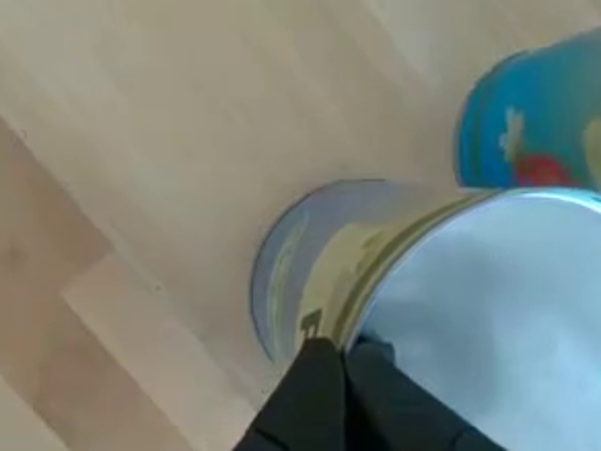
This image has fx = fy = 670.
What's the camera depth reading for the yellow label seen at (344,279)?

Approximately 0.121 m

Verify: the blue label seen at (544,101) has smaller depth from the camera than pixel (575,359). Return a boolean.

False

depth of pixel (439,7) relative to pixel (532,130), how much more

Approximately 0.032 m

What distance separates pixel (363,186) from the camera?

Approximately 0.188 m

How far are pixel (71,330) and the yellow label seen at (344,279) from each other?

Approximately 0.247 m

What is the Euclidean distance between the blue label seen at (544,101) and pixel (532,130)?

Approximately 0.008 m

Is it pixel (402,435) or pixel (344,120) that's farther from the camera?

Pixel (344,120)

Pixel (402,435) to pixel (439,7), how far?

Approximately 0.176 m

